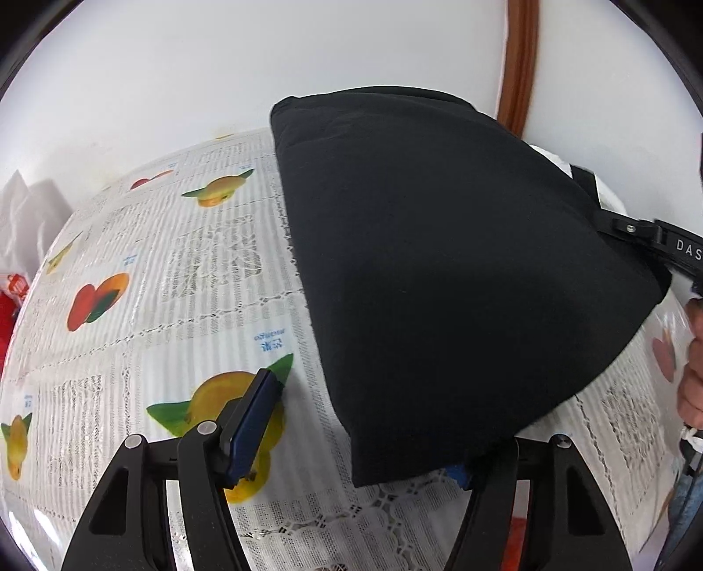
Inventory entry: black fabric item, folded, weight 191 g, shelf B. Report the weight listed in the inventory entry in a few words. 191 g
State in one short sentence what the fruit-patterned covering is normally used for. It is normally used to cover and protect a table.
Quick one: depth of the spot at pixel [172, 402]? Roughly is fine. 11 centimeters
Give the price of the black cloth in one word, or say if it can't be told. Unknown
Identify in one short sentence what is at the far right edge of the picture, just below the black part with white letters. It is part of a person's hand.
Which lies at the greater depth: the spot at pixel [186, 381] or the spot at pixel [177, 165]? the spot at pixel [177, 165]
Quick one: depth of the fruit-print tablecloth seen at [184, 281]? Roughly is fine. 17 centimeters
